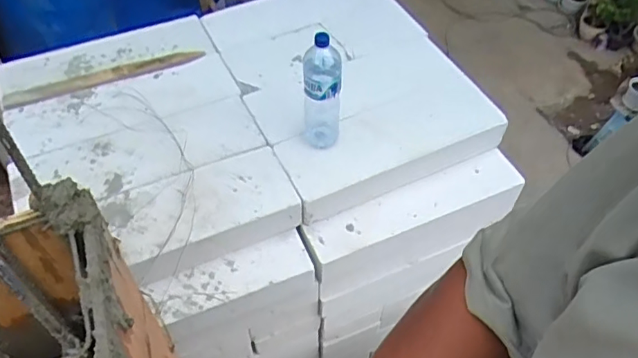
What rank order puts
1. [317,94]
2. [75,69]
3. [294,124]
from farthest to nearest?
[75,69], [294,124], [317,94]

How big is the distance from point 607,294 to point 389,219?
1068 millimetres

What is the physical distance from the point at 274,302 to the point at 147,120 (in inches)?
21.65

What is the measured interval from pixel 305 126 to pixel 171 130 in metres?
0.326

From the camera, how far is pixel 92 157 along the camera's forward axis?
127.1cm

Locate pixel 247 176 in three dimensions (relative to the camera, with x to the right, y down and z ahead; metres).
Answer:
(-0.167, -0.006, 1.243)

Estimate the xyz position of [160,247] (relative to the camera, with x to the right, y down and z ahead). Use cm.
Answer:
(-33.7, 14.5, 113.7)

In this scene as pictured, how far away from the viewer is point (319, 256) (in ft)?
4.080

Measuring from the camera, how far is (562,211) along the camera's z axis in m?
0.330

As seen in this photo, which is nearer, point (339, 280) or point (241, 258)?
point (241, 258)

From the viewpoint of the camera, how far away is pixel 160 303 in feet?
3.833

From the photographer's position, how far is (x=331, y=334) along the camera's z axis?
154.8 cm

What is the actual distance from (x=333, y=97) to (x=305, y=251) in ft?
1.192

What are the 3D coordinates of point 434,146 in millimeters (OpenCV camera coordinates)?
(334, -93, 1545)

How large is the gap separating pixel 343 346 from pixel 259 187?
2.345ft

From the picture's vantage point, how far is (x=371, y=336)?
1.739 meters

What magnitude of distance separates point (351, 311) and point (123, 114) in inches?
32.10

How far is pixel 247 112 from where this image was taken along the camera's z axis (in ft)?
4.409

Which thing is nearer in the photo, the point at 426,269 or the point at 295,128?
the point at 295,128

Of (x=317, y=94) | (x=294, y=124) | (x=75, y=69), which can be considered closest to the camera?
(x=317, y=94)

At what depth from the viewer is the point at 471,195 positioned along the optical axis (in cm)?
135.6

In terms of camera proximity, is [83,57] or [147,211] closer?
[147,211]

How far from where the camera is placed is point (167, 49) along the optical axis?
1508 mm
